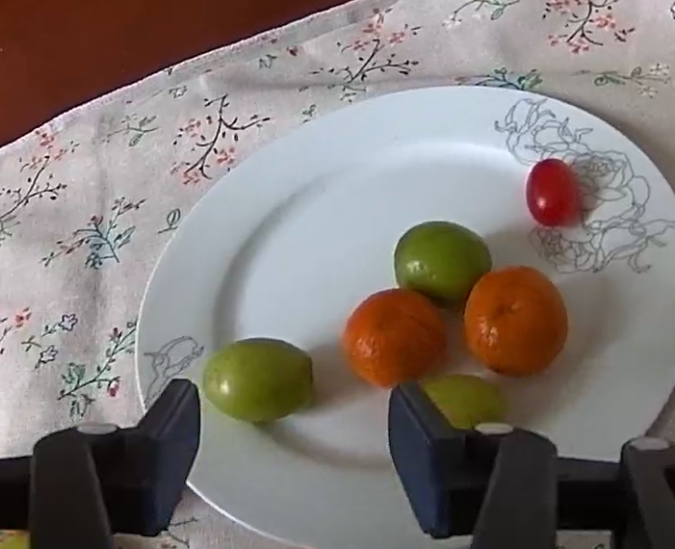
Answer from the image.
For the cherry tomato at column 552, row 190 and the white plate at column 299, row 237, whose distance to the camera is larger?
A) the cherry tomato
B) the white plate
B
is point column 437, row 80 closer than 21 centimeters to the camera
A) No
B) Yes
A
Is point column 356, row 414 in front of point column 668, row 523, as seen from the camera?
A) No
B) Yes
A
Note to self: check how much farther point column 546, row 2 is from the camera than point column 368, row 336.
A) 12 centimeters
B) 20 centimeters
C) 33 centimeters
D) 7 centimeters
A
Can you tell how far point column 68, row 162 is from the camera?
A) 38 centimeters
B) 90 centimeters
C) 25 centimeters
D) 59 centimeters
A
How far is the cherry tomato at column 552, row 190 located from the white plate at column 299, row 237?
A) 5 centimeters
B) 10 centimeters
B
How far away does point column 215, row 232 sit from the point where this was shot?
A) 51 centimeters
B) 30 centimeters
B
